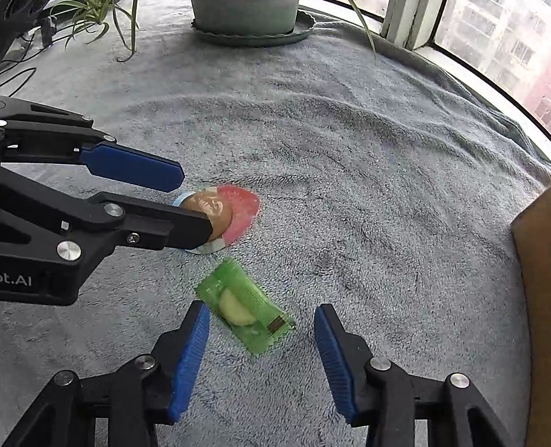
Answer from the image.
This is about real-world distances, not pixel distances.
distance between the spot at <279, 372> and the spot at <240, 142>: 0.14 m
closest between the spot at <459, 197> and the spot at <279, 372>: The spot at <279, 372>
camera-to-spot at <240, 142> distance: 0.18 m
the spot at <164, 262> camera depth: 0.14 m
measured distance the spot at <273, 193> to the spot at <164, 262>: 0.07 m
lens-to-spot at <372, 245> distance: 0.15 m
